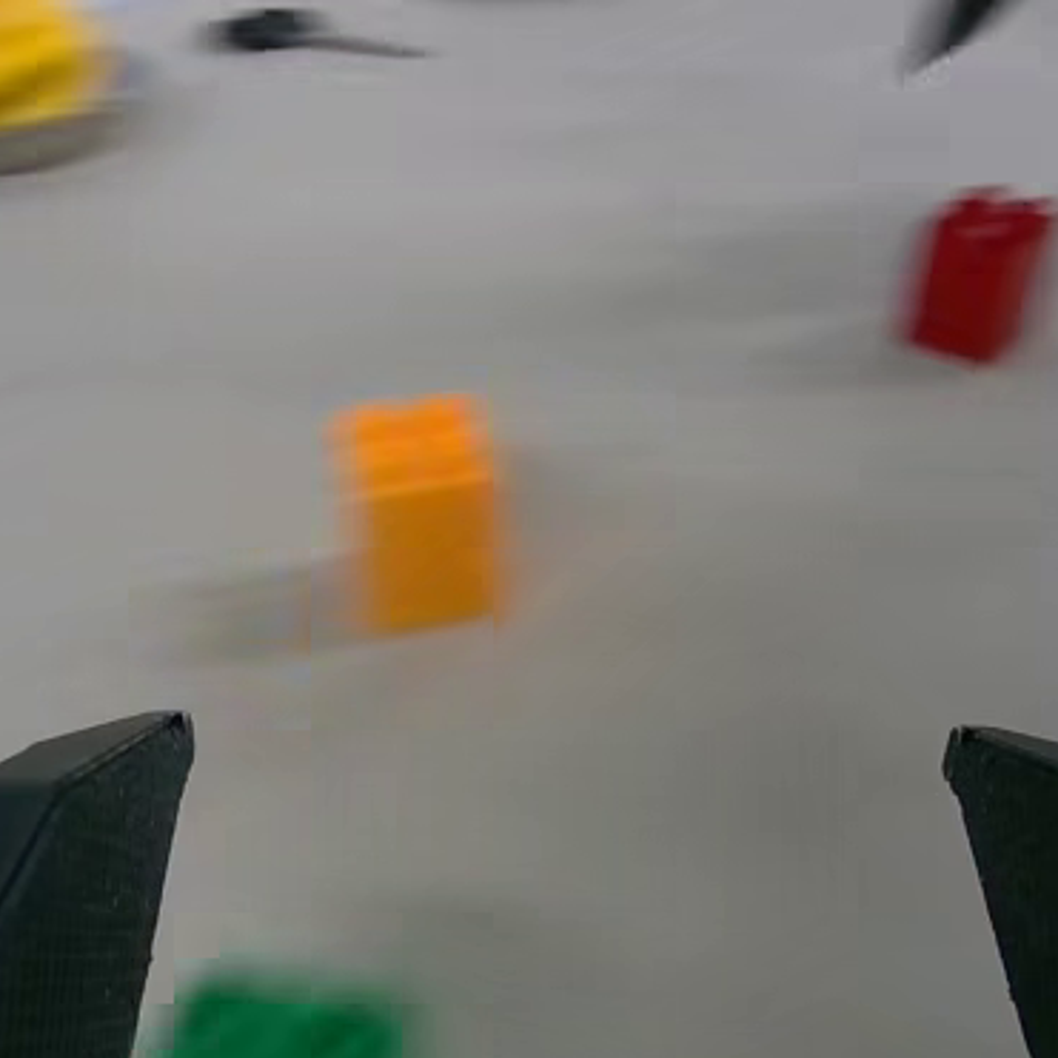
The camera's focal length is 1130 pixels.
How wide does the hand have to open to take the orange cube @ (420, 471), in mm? 32 millimeters
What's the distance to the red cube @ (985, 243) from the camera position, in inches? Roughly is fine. 13 inches
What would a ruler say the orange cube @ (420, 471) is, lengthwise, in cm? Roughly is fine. 5 centimeters
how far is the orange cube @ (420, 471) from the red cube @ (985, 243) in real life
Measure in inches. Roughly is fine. 8 inches
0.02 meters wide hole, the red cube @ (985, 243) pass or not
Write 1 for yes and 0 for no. 0
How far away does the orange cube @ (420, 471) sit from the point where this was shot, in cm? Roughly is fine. 24 centimeters
